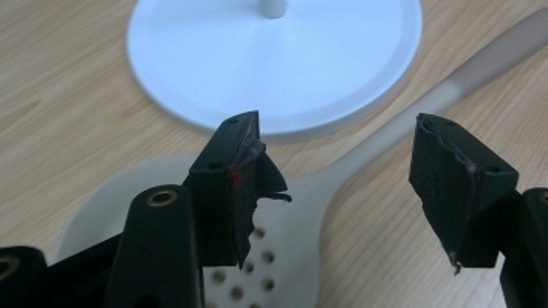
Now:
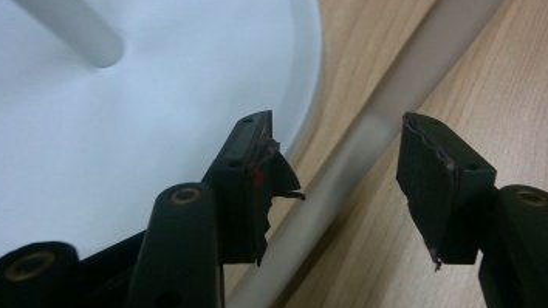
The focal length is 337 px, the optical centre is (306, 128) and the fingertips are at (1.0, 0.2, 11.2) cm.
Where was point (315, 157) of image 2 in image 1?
[400, 104]
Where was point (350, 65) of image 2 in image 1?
[435, 58]
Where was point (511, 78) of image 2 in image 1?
out of view
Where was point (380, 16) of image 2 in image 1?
[461, 34]
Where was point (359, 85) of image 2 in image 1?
[439, 70]
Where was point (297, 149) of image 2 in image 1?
[387, 99]
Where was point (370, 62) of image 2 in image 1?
[449, 59]
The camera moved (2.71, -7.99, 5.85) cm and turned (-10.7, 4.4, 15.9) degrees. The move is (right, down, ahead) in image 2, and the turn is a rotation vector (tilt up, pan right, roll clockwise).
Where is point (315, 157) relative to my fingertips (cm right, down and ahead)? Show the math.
In image 1: (400, 104)
Lens distortion: small
Without the rotation = (400, 104) rotated by (10.7, -4.4, -15.9) degrees = (357, 19)
Shift in y = 19 - 157 = -138 px
Pixels from centre = 19 - 128 = -109 px
Depth = (focal length × move down - pixels from centre × move ahead) / shift = (337 × (-7.99) - (-109) × 5.85) / (-138) = (-2692.63 - (-637.65)) / (-138) = -2054.98 / (-138) = 14.9 cm
Right of the camera = (x - centre x) × depth / focal length = (315 - 306) × 14.9 / 337 = 0.4 cm
Down from the camera = (y - centre y) × depth / focal length = (157 - 128) × 14.9 / 337 = 1.3 cm
From the fingertips = (right, down, depth) - fingertips = (0.4, 1.3, 14.9) - (1.0, 0.2, 11.2) = (-0.6, 1.1, 3.7) cm
Between the fingers? no
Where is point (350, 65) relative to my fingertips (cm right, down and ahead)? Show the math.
In image 1: (435, 58)
Lens distortion: small
Without the rotation = (435, 58) rotated by (10.7, -4.4, -15.9) degrees = (380, -39)
Shift in y = -39 - 65 = -104 px
Pixels from centre = -39 - 128 = -167 px
Depth = (focal length × move down - pixels from centre × move ahead) / shift = (337 × (-7.99) - (-167) × 5.85) / (-104) = (-2692.63 - (-976.95)) / (-104) = -1715.68 / (-104) = 16.5 cm
Right of the camera = (x - centre x) × depth / focal length = (350 - 306) × 16.5 / 337 = 2.2 cm
Down from the camera = (y - centre y) × depth / focal length = (65 - 128) × 16.5 / 337 = -3.1 cm
From the fingertips = (right, down, depth) - fingertips = (2.2, -3.1, 16.5) - (1.0, 0.2, 11.2) = (1.2, -3.3, 5.3) cm
Between the fingers? no
